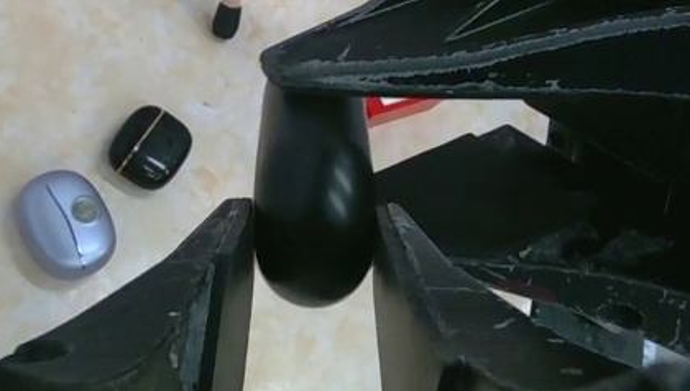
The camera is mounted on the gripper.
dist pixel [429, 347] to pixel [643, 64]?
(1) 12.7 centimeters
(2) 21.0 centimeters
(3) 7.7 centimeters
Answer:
3
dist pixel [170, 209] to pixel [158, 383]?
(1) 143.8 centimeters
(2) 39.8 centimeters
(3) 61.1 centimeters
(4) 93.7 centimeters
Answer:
2
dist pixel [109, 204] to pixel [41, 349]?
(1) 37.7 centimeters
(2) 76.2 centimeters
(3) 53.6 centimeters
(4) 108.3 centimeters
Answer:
1
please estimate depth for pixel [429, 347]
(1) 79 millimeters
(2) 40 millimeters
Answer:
1
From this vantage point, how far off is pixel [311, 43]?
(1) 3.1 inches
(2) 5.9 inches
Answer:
2
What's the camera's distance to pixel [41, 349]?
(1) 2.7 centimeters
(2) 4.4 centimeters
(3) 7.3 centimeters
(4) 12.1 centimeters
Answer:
3
